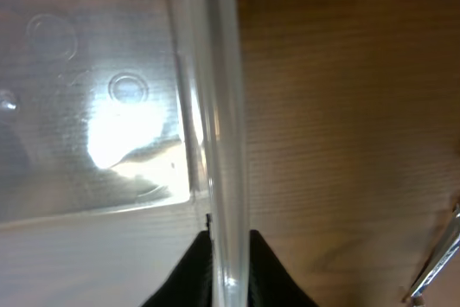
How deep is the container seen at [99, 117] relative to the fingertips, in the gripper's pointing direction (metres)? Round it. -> 0.07
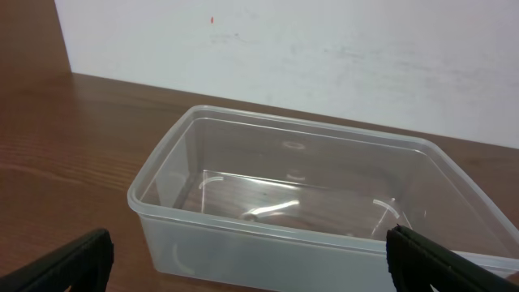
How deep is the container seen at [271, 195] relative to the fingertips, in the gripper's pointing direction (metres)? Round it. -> 0.23
